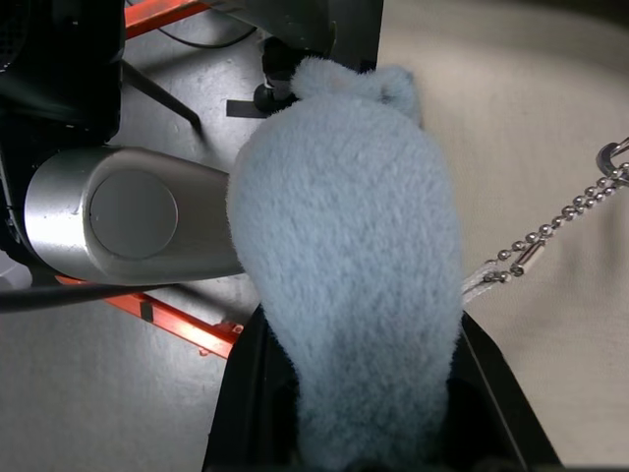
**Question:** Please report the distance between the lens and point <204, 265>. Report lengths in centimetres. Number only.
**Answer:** 29.8

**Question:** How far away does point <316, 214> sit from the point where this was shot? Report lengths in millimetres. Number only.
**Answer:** 60

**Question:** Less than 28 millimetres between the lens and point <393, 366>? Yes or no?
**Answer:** no

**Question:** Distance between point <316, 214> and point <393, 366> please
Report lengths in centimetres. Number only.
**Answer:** 2.6

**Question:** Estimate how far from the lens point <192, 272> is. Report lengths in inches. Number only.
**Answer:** 11.6

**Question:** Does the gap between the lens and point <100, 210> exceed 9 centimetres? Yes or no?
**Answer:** yes

